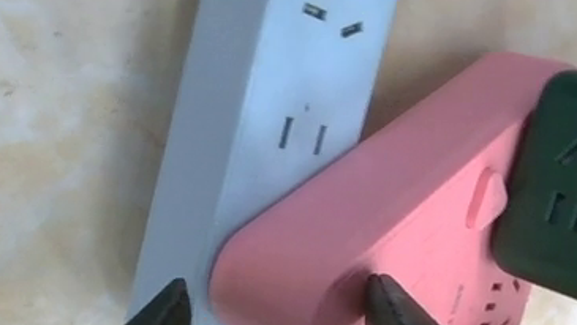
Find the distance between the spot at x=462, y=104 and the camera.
0.189 m
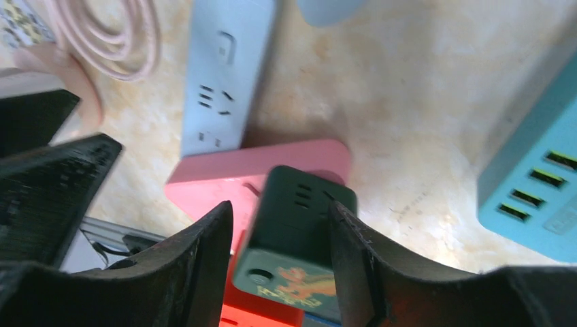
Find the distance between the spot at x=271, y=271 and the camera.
0.144 m
